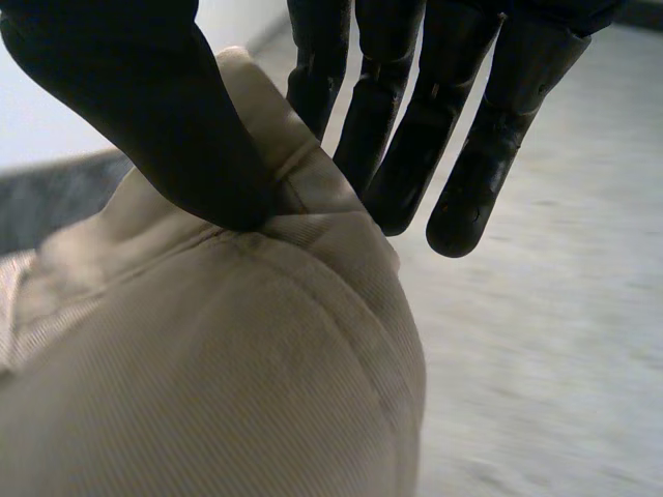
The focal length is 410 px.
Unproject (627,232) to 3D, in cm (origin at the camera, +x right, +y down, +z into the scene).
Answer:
(57.5, -2.4, 77.5)

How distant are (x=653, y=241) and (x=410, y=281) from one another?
465mm

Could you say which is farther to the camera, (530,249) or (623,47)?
(623,47)

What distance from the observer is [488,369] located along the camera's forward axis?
2.060 feet

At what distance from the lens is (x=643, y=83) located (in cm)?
106.5

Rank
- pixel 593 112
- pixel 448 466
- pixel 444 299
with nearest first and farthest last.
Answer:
pixel 448 466 < pixel 444 299 < pixel 593 112

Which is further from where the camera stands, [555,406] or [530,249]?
[530,249]

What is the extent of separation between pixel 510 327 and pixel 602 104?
2.380 feet

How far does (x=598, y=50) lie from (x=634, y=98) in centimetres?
24.4

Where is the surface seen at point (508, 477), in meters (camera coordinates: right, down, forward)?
(0.244, 0.316, 0.548)

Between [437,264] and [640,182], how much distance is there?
1.630ft

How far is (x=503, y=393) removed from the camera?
1.985 feet

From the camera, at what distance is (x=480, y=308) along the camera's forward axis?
27.21 inches

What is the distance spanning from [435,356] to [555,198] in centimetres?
45.6

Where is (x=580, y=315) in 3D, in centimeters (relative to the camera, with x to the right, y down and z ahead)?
(42.2, 11.7, 67.6)

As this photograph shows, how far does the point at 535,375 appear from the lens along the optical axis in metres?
0.619

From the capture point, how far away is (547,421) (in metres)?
0.580

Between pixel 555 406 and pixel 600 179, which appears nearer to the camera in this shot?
pixel 555 406

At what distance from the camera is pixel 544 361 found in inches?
24.86

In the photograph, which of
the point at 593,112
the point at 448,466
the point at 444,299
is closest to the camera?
the point at 448,466

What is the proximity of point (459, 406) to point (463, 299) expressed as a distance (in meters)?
0.181

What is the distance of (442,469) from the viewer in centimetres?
55.8

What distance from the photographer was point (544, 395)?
0.601 m
